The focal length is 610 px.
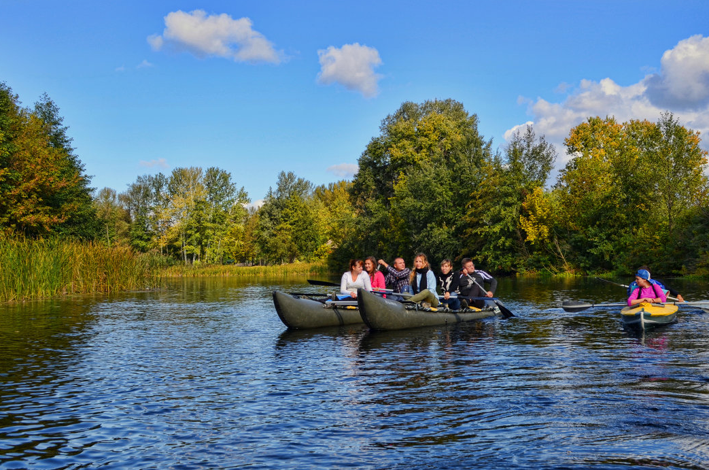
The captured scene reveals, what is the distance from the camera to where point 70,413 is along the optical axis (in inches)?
263

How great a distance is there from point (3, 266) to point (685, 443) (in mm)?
19471

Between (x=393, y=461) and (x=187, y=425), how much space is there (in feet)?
7.69

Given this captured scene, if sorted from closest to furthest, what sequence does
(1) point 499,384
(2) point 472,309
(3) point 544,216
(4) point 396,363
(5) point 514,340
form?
(1) point 499,384
(4) point 396,363
(5) point 514,340
(2) point 472,309
(3) point 544,216

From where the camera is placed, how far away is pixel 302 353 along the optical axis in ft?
35.2

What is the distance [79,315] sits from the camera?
1644 centimetres

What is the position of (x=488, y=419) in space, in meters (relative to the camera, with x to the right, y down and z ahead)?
(1.34, 1.84, 6.07)

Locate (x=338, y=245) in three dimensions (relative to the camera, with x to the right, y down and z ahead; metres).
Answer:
(-1.74, 1.09, 65.38)

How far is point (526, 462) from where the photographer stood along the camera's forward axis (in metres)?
4.81

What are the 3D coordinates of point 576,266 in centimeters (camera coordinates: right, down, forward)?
(1503, 212, 4102)

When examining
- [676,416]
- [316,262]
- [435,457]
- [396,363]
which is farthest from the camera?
[316,262]

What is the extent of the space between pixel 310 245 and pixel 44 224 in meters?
42.2

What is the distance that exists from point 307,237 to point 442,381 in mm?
65685

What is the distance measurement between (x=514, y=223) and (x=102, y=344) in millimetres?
35641

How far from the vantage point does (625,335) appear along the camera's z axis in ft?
40.3

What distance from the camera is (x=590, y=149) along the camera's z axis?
50722mm

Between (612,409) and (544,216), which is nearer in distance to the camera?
(612,409)

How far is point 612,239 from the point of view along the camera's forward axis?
39587mm

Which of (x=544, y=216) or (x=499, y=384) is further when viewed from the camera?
(x=544, y=216)

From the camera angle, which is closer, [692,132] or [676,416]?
[676,416]

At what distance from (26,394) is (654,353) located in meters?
9.24

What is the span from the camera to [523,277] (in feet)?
136

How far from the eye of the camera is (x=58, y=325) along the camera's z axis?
47.1 feet
